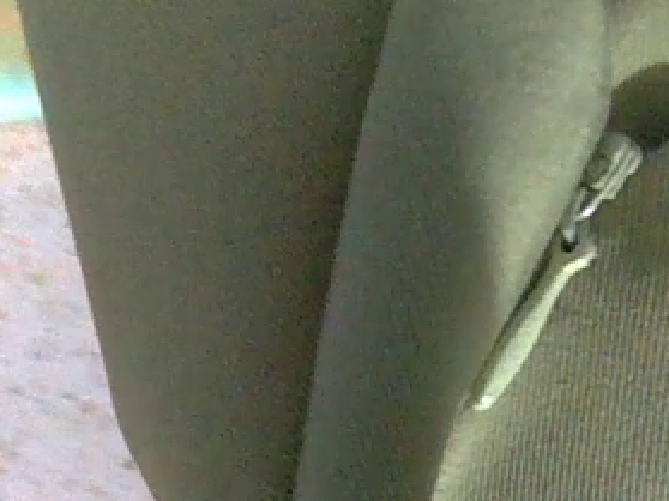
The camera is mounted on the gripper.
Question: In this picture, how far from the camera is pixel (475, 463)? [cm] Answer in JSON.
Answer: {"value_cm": 8.5}

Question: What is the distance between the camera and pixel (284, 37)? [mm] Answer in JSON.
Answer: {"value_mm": 86}

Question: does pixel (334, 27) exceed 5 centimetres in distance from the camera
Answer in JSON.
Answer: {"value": true}

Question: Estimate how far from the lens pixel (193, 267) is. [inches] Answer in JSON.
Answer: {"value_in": 3.2}

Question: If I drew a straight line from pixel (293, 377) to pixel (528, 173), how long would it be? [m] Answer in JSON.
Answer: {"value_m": 0.025}

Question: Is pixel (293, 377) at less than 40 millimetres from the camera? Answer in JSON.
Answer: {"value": false}

